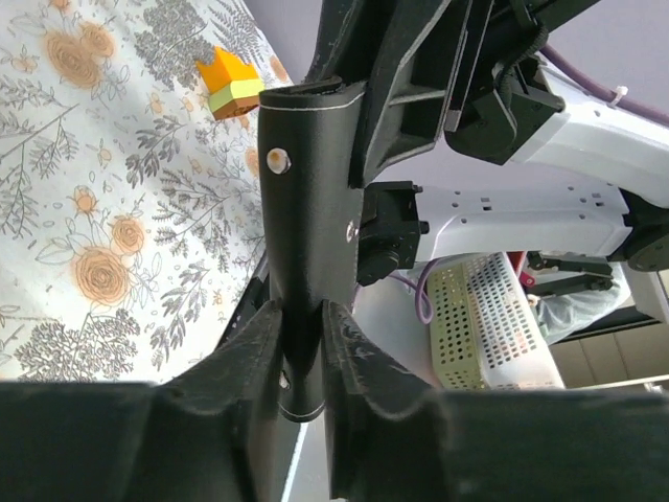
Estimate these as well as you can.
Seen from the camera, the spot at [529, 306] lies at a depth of 743mm.
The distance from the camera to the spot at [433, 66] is 189mm.
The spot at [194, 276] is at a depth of 376mm.
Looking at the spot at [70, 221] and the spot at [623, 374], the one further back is the spot at [623, 374].
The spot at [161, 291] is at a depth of 338mm.
